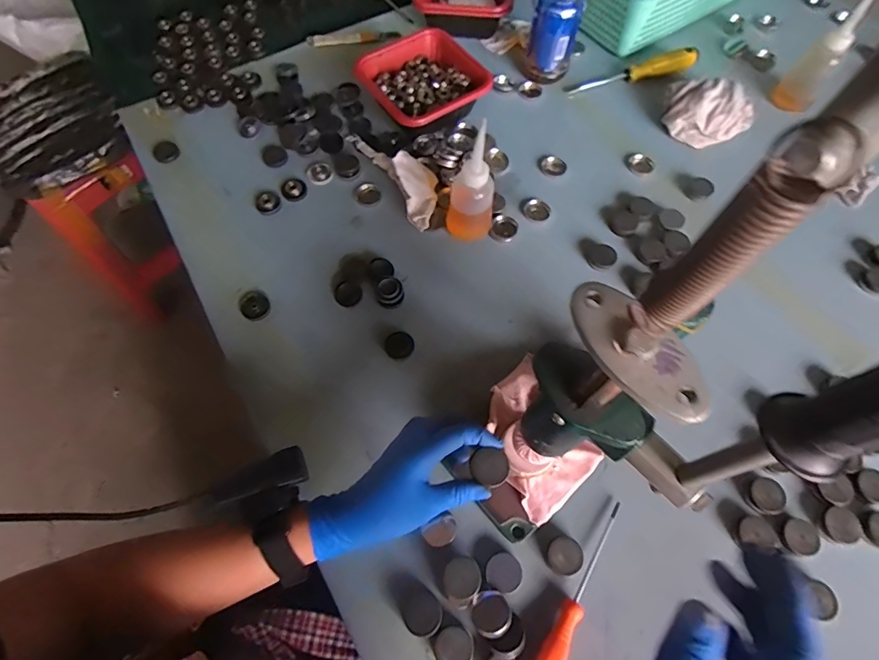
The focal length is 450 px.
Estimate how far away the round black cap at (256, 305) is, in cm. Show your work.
Endpoints: (238, 305), (270, 305)
True span ≈ 3.7 cm
Apparent span = 270 − 238 = 32 px
Depth = focal length × true span ÷ apparent span = 450 × 3.7 ÷ 32 = 52.0 cm
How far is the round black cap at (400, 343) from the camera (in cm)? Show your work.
Endpoints: (383, 345), (414, 345)
True span ≈ 3.6 cm
Apparent span = 414 − 383 = 31 px
Depth = focal length × true span ÷ apparent span = 450 × 3.6 ÷ 31 = 52.3 cm
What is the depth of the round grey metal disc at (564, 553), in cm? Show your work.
Endpoints: (564, 534), (564, 576)
True span ≈ 3.8 cm
Apparent span = 576 − 534 = 42 px
Depth = focal length × true span ÷ apparent span = 450 × 3.8 ÷ 42 = 40.7 cm
